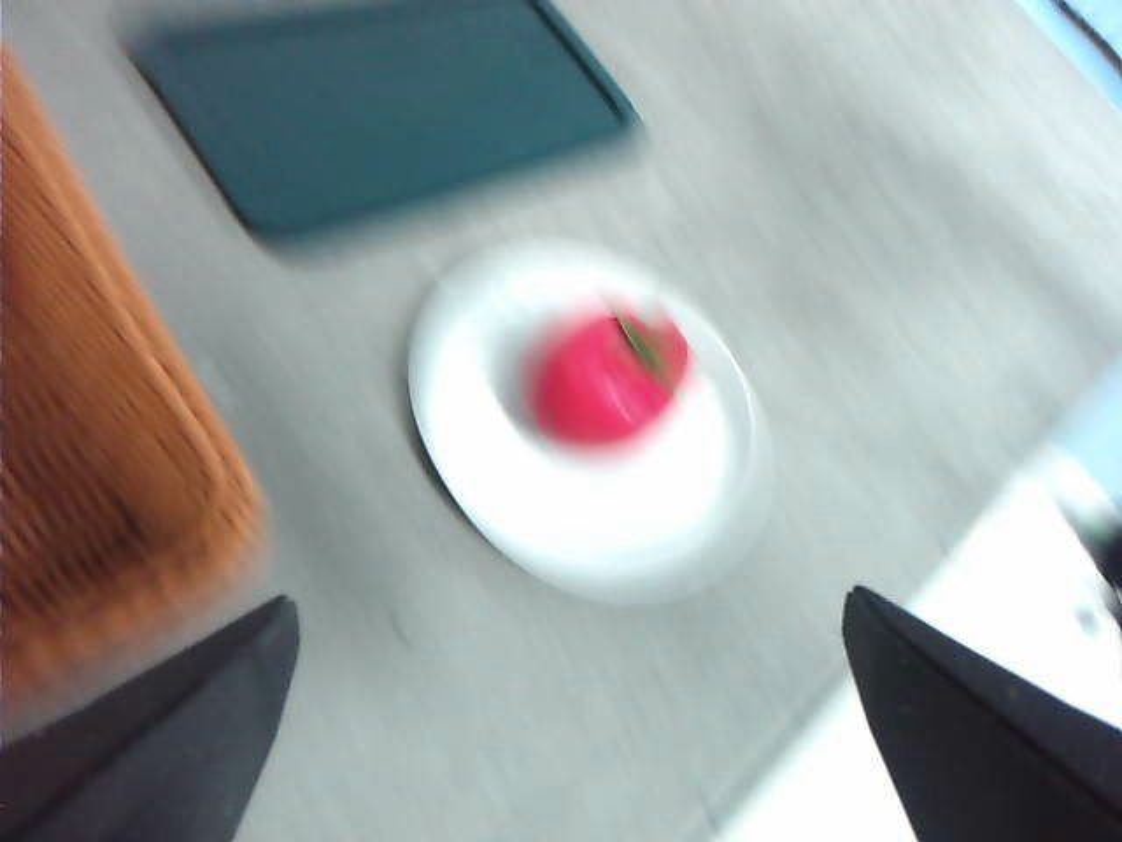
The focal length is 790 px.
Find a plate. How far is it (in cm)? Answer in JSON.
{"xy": [644, 518], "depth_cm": 39.8}
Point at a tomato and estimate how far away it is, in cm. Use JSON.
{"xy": [605, 376], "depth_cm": 35.4}
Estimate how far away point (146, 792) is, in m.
0.086
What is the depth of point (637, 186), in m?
0.505
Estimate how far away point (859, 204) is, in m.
0.588
